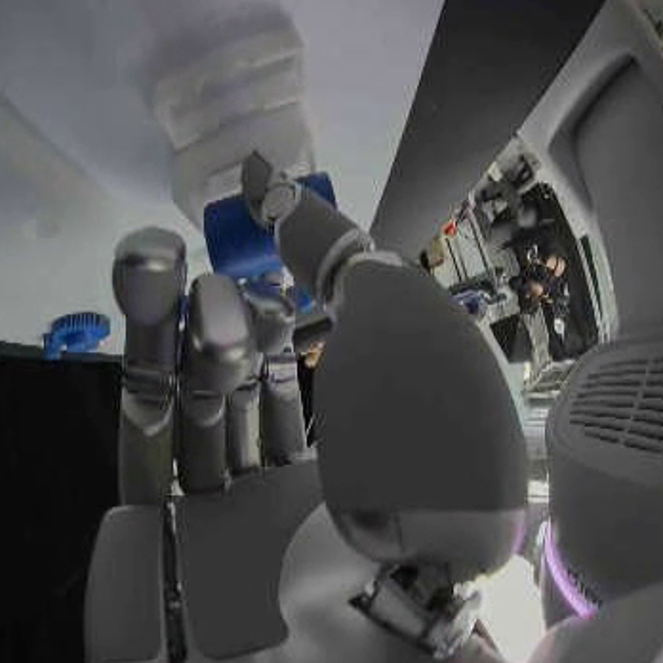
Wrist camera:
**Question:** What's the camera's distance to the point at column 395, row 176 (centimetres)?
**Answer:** ~19.8cm.

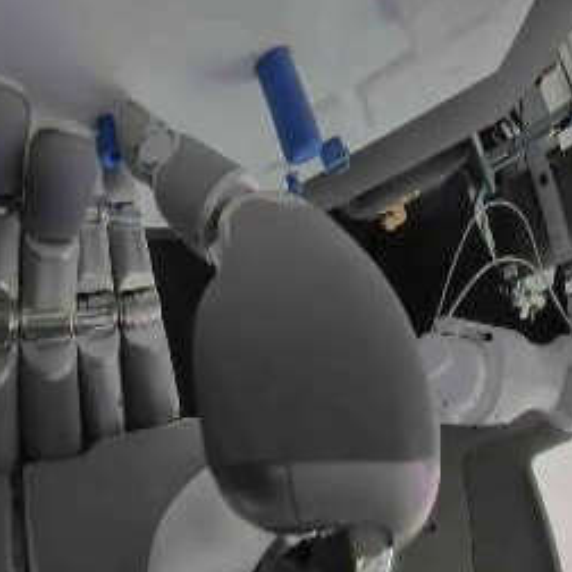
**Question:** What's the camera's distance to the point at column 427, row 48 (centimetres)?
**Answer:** ~19.0cm.

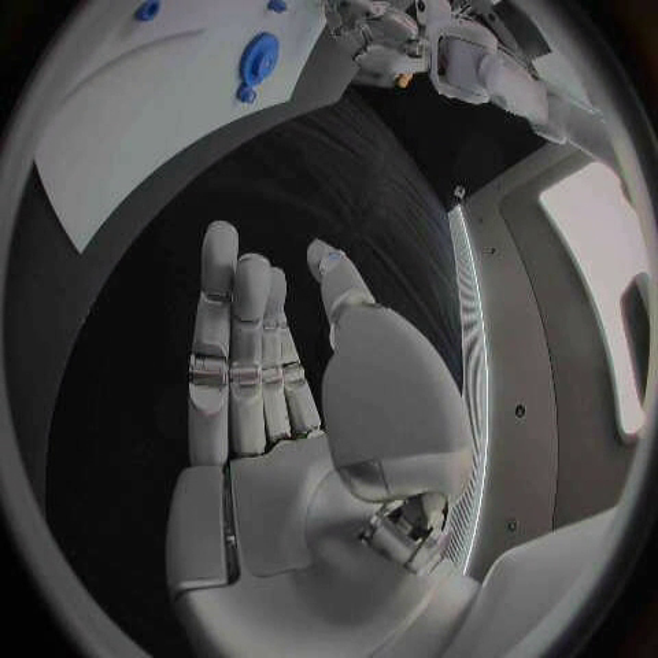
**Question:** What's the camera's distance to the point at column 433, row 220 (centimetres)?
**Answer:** ~168.1cm.

